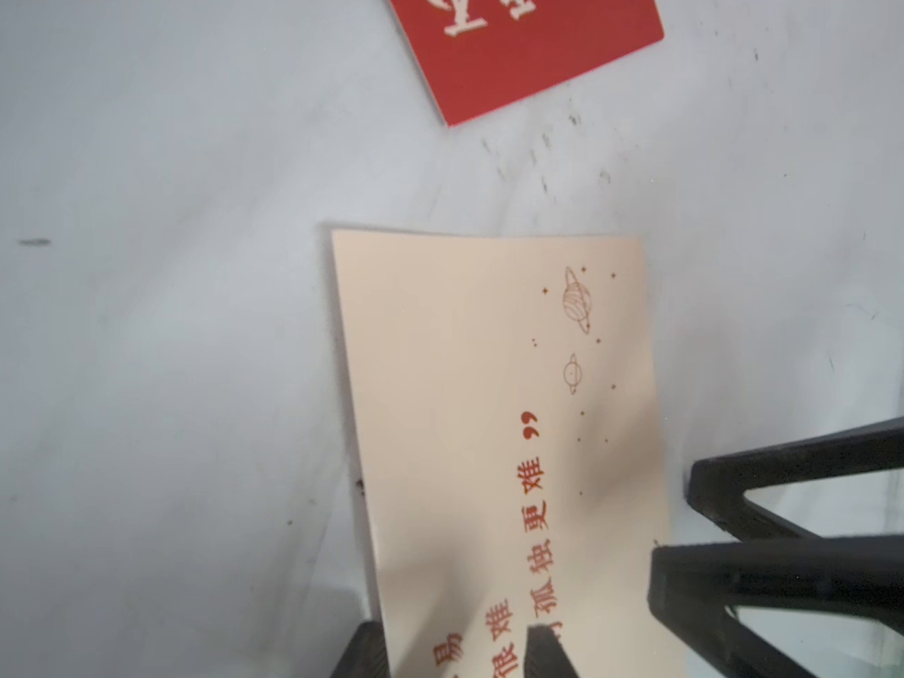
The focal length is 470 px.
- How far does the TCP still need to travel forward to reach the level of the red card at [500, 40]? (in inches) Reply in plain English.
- The along-axis distance from the fingertips to the red card at [500, 40] works out to 3.2 in.
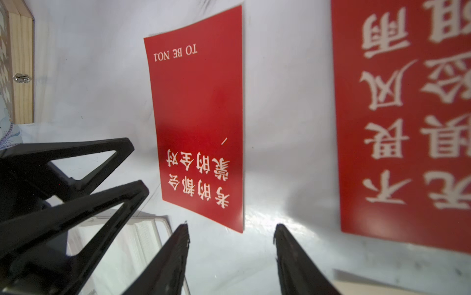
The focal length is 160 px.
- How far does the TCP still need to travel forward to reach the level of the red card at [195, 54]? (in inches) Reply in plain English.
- The along-axis distance from the fingertips to the red card at [195, 54] works out to 2.9 in.
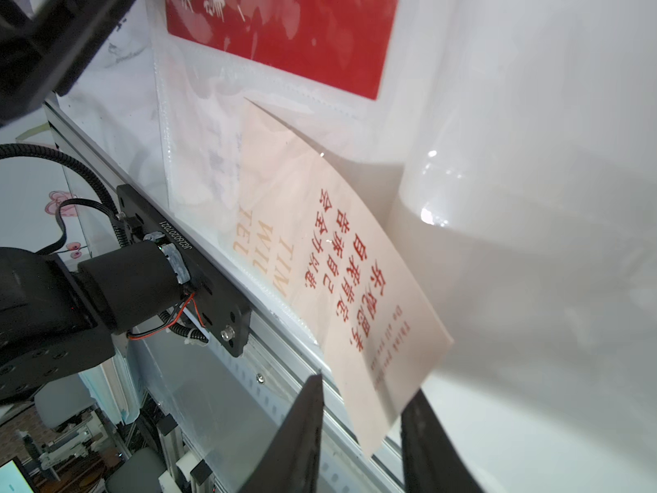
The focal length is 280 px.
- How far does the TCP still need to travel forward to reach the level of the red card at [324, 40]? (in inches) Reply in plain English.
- The along-axis distance from the fingertips to the red card at [324, 40] works out to 2.2 in.
